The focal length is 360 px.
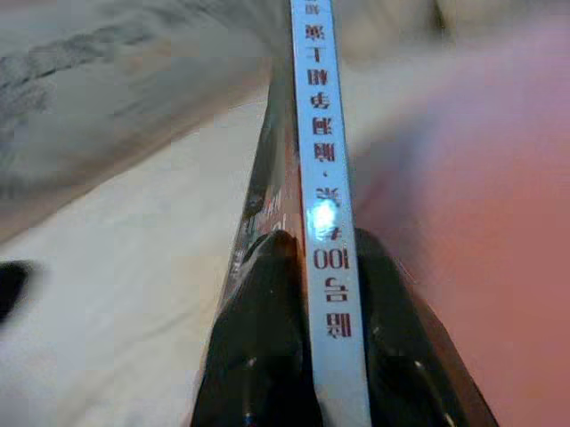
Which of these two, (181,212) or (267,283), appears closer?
(267,283)

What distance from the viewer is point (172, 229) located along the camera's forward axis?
51.5 centimetres

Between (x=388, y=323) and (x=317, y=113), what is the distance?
42mm

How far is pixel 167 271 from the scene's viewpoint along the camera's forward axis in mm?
421

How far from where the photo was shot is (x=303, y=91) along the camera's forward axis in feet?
0.241

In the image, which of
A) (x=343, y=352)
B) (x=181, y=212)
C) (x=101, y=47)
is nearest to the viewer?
(x=343, y=352)

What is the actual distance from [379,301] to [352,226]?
1.4 centimetres

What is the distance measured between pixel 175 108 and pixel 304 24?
0.984 metres

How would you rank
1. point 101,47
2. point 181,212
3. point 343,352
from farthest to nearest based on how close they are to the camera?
point 101,47 → point 181,212 → point 343,352

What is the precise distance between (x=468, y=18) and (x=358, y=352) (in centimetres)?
102.1

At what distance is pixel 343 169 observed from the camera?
0.070 metres

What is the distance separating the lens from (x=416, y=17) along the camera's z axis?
36.36 inches

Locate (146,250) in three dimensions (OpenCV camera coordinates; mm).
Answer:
(-185, 53, 487)

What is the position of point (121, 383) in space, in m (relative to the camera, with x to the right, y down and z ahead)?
(-0.135, 0.144, 0.301)

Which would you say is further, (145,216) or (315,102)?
(145,216)

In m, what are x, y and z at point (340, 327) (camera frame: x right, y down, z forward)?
(0.010, 0.020, 0.062)

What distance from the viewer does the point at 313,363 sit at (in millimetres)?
60

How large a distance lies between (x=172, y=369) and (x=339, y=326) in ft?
0.895

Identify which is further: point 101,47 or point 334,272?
point 101,47

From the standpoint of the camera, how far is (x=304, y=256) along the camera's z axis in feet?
0.217

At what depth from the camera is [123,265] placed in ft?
1.549

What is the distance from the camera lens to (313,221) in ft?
0.221
